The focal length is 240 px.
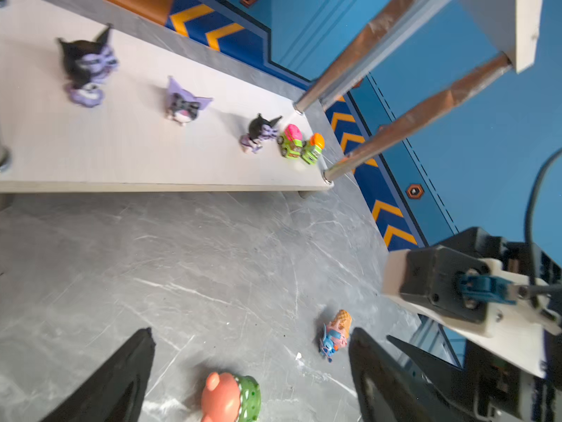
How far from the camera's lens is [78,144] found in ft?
0.61

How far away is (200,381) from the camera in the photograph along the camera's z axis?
24.8 centimetres

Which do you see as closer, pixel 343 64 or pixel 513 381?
pixel 513 381

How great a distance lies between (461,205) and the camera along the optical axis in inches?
27.02

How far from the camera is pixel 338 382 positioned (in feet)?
1.29

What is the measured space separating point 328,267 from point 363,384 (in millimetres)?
405

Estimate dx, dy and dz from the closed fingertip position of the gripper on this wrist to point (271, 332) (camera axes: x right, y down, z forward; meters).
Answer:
(-0.003, 0.110, 0.243)

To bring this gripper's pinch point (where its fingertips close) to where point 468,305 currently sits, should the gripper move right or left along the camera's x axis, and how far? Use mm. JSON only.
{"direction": "right", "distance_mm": 112}

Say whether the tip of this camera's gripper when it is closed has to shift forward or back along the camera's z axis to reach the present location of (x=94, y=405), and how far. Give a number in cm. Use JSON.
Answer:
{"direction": "back", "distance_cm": 3.9}

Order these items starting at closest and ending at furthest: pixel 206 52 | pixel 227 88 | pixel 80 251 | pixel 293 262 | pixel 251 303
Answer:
pixel 80 251 → pixel 251 303 → pixel 227 88 → pixel 293 262 → pixel 206 52

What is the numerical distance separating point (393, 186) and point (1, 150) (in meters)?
0.84

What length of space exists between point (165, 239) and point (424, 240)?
72.2cm

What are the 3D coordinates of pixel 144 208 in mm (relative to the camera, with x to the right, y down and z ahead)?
(-169, -3, 271)

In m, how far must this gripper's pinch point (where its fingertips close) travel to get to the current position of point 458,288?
0.12

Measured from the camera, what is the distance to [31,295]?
6.92 inches

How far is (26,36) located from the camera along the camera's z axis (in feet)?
0.61

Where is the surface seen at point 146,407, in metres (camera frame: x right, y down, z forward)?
(-0.126, 0.170, 0.207)

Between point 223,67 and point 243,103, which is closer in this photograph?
point 243,103

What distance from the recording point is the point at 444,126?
27.48 inches

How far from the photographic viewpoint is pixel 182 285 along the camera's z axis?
0.887ft

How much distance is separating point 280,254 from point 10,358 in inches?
12.84

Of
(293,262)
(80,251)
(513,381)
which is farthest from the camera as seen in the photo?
(293,262)

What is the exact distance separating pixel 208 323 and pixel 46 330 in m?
0.15

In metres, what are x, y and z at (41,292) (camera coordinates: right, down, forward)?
(-0.209, 0.067, 0.181)

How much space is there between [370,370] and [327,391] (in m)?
0.35

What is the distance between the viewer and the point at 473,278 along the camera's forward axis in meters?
0.14

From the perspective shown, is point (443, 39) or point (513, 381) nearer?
point (513, 381)
